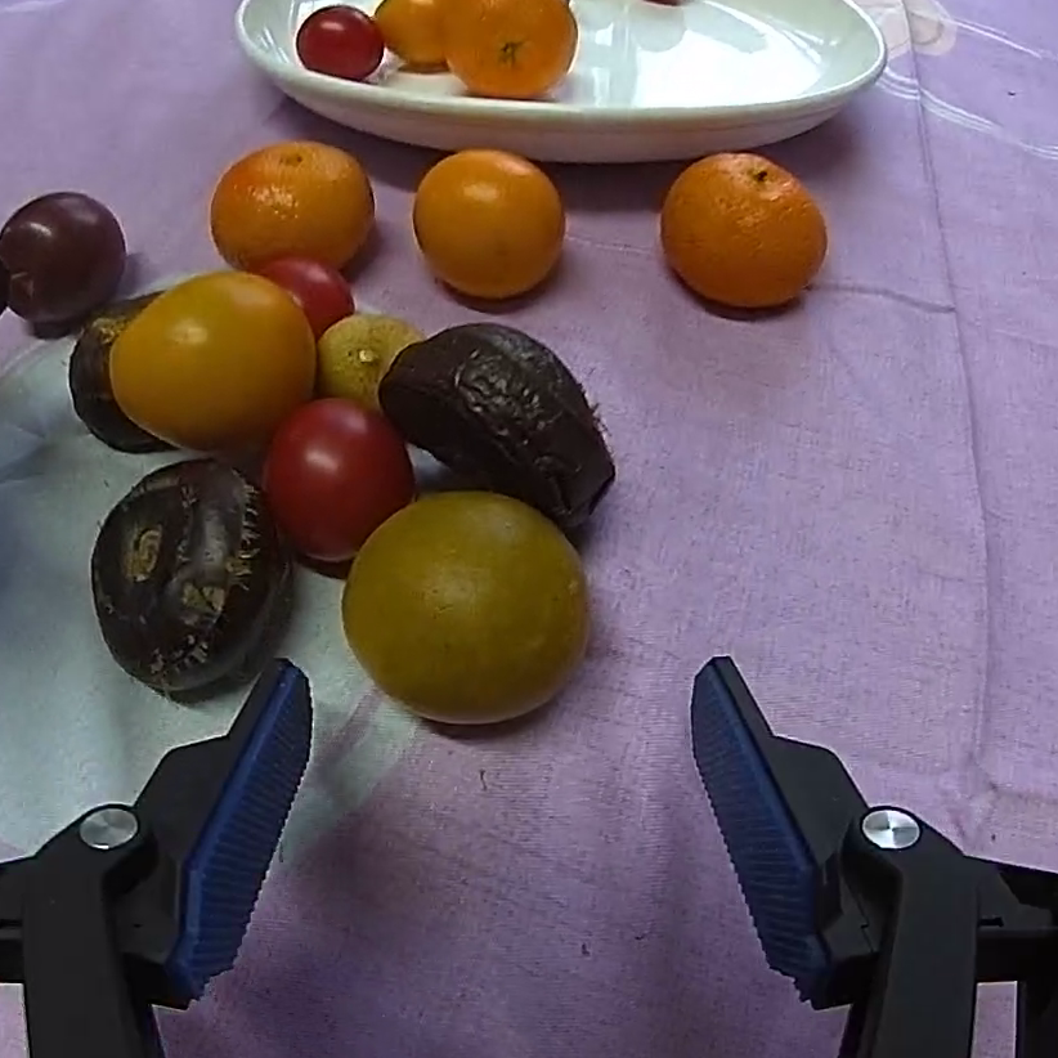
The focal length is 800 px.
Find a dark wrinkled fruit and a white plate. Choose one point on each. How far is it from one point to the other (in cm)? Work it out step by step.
Dark wrinkled fruit: at (482, 394), depth ≈ 13.5 cm
White plate: at (760, 52), depth ≈ 28.9 cm
Offset in the image plane ≈ 19.8 cm
Depth offset = 28.9 − 13.5 = 15.4 cm
Distance = √(offset in the image plane² + depth offset²) = √(19.8² + 15.4²) = 25.1 cm
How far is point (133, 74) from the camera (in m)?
0.307
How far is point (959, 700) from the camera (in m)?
0.130
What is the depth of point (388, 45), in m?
0.263
